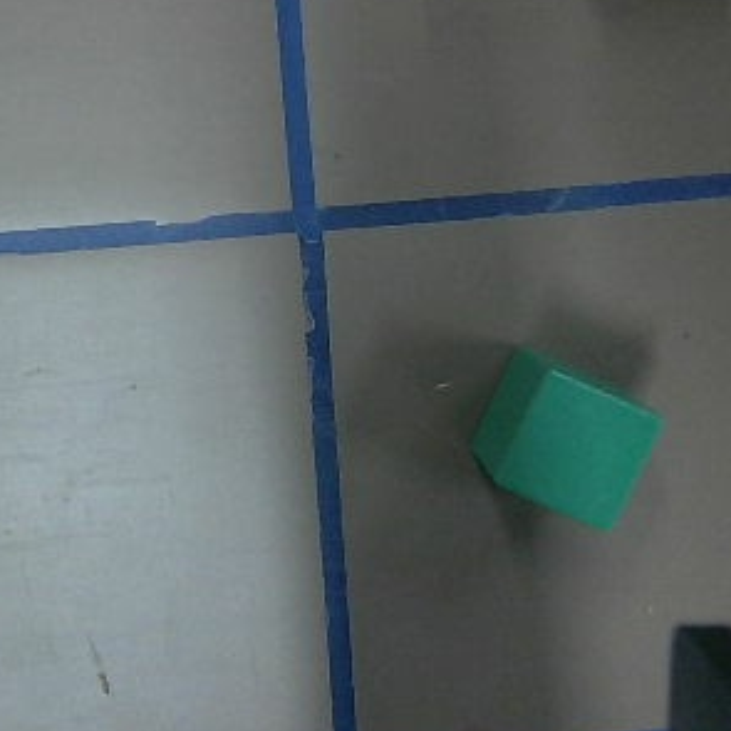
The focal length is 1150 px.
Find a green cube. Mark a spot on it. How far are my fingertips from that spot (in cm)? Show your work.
Where the fingertips would meet: pixel (311, 657), depth ≈ 16.0 cm
Green cube: pixel (558, 437), depth ≈ 43.5 cm
Forward = object depth - fingertip depth = 43.5 - 16.0 = 27.5 cm
Right of the fingertips ≈ 11.5 cm
Down from the fingertips ≈ 1.5 cm
Distance = sqrt(forward^2 + right^2 + down^2) = sqrt(27.5^2 + 11.5^2 + 1.5^2) = 29.8 cm
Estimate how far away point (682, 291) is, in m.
0.480
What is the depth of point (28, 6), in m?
0.468
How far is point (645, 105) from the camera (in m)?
0.471
